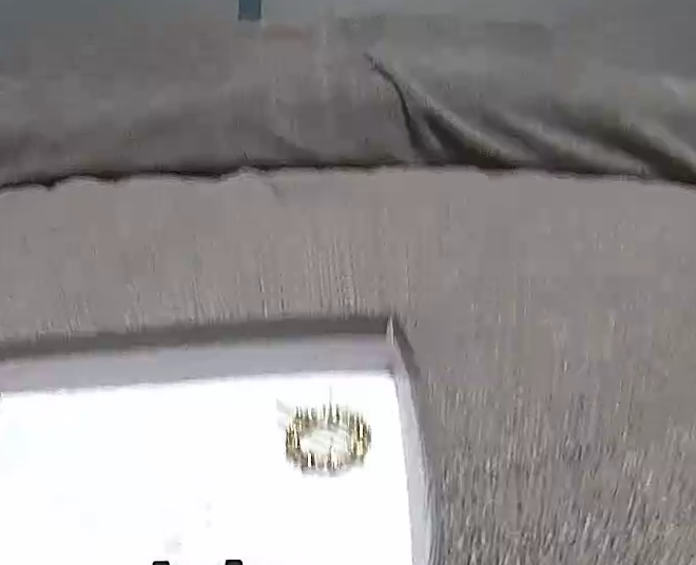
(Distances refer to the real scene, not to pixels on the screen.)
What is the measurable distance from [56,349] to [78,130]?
55.4 cm

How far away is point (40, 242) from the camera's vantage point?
60.5cm

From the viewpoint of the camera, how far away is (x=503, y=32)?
1233 millimetres

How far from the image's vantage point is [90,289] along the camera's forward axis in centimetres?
48.9

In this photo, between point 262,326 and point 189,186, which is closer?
point 262,326

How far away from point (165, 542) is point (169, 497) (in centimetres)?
2.9

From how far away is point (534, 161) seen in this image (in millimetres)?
715

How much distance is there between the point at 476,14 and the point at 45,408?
2.19 m

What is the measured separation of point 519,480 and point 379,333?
0.369 ft

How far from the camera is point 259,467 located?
11.15 inches

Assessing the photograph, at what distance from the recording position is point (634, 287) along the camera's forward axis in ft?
1.46

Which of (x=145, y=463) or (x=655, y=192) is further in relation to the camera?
(x=655, y=192)

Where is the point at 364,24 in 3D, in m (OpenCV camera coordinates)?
(0.056, -0.523, 1.252)

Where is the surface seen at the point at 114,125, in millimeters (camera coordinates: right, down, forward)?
(-291, -215, 799)

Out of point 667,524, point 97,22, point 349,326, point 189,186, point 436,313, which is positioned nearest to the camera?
point 667,524

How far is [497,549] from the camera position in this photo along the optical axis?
0.23 metres

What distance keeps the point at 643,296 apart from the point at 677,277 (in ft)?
0.18

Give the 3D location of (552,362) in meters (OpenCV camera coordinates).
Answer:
(0.117, 0.040, 0.357)

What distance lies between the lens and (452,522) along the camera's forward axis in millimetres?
248

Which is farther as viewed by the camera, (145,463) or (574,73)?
(574,73)

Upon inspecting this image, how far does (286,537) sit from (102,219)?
501mm

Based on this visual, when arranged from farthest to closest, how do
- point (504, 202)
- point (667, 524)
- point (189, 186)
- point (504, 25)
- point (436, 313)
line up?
point (504, 25), point (189, 186), point (504, 202), point (436, 313), point (667, 524)

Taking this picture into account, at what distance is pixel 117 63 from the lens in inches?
46.58
